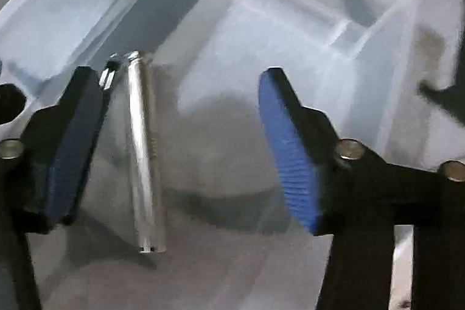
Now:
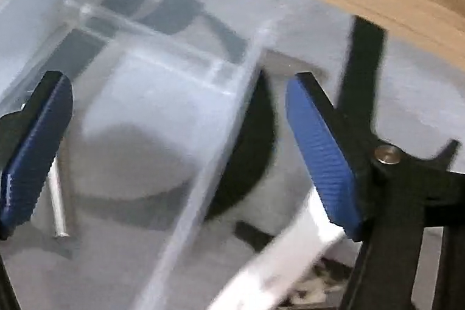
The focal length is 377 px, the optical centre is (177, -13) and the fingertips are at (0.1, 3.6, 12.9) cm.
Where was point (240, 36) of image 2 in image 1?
out of view
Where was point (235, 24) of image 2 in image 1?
out of view
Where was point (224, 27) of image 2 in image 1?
out of view
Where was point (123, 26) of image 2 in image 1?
out of view
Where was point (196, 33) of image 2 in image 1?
out of view
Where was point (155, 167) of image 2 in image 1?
[266, 153]
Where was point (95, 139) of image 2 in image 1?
[192, 114]
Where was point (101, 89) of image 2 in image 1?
[201, 48]
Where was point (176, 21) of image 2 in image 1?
out of view
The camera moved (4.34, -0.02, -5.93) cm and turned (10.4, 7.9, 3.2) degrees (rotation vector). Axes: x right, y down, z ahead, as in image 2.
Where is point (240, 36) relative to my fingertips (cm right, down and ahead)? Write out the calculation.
Match in image 1: out of view, so can't triangulate
Depth by eye ~ 31.3 cm
Right of the camera = (x - centre x) * depth / focal length = (240 - 177) * 31.3 / 377 = 5.2 cm
Down from the camera = (y - centre y) * depth / focal length = (36 - (-13)) * 31.3 / 377 = 4.1 cm
From the fingertips = (right, down, depth) - fingertips = (5.2, 4.1, 31.3) - (0.1, 3.6, 12.9) = (5.1, 0.5, 18.4) cm
Between the fingers? no
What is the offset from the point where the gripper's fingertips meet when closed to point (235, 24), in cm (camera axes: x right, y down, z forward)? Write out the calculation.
Match in image 1: out of view, so can't triangulate
Depth by eye ~ 32.2 cm
Right of the camera = (x - centre x) * depth / focal length = (235 - 177) * 32.2 / 377 = 5.0 cm
Down from the camera = (y - centre y) * depth / focal length = (24 - (-13)) * 32.2 / 377 = 3.2 cm
From the fingertips = (right, down, depth) - fingertips = (5.0, 3.2, 32.2) - (0.1, 3.6, 12.9) = (4.9, -0.4, 19.3) cm
Between the fingers? no
